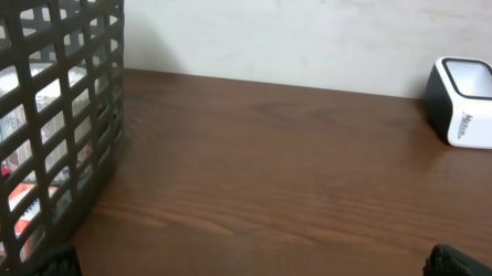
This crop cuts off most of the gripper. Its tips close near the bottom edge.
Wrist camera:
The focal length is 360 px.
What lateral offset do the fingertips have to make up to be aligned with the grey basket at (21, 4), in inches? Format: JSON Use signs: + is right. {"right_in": -4.5}
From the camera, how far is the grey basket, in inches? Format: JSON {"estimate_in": 7.0}
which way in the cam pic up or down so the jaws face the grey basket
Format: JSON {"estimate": "up"}
